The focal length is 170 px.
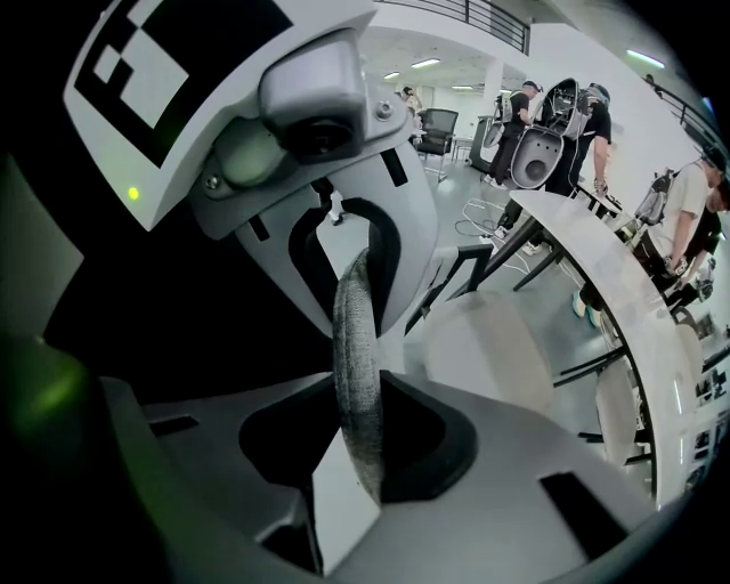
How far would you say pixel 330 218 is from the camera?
1.617 m

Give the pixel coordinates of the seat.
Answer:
[489,342]

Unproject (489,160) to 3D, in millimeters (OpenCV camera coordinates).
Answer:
(2253, -2321, 2262)

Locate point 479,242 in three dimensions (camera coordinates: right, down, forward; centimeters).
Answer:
(100.8, -41.0, 132.5)

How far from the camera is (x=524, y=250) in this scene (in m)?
1.272

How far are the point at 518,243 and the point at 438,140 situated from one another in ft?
7.502

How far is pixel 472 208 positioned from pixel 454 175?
1208mm

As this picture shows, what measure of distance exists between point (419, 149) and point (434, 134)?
1.030ft

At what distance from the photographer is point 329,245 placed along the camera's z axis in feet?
4.623

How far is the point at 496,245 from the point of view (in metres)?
1.278

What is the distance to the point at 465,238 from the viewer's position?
1.362 meters

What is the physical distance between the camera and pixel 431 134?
71.38 inches

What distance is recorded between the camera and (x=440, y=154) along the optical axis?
5.881ft

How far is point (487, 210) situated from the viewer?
1.646 meters
